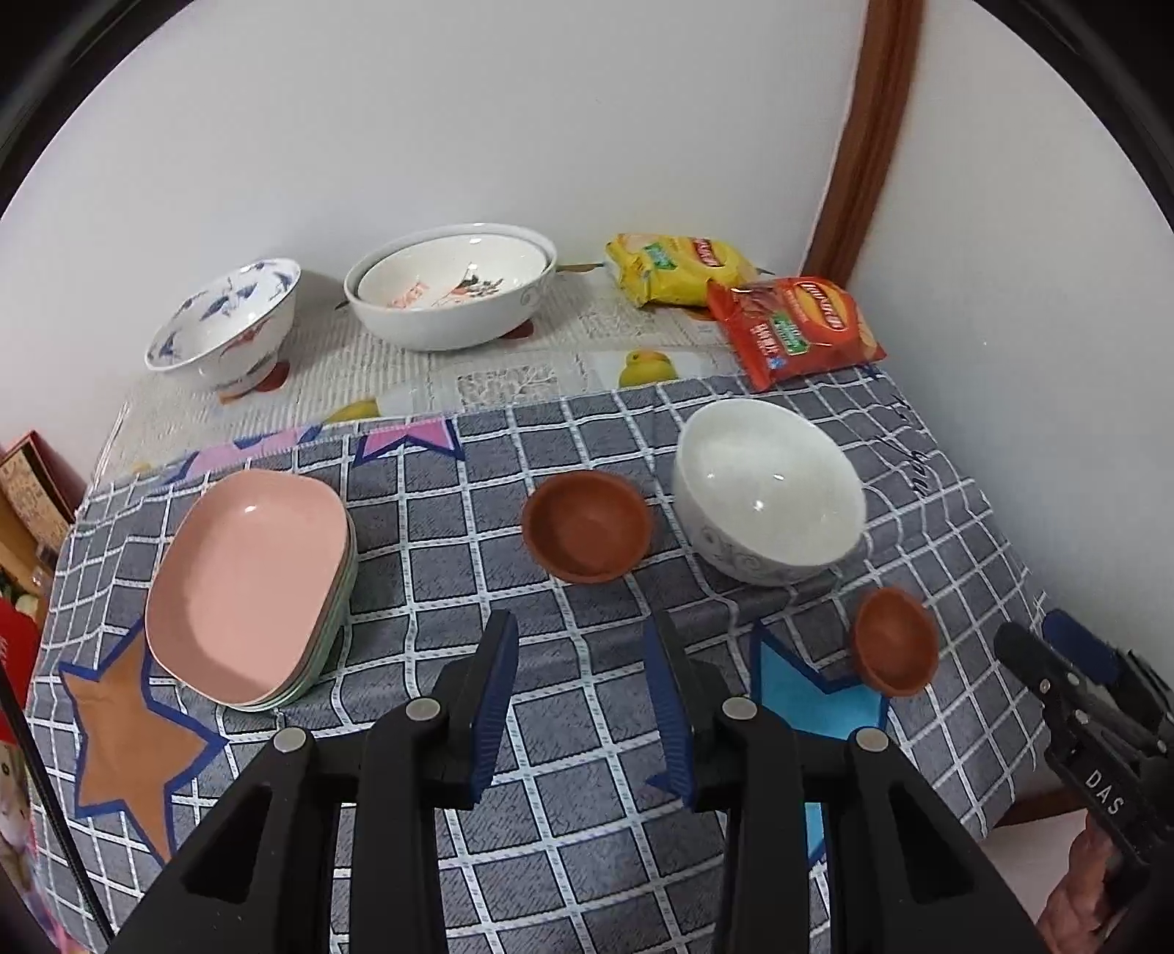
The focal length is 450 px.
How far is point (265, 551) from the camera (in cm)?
23.4
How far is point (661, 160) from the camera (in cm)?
40.7
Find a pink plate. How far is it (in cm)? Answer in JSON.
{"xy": [246, 574], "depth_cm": 22.6}
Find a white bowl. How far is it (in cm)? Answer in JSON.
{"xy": [768, 494], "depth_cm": 28.0}
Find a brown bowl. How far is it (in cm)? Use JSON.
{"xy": [585, 521], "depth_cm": 26.9}
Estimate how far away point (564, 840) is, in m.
0.176
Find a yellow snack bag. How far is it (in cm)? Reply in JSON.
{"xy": [670, 269], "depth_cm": 40.4}
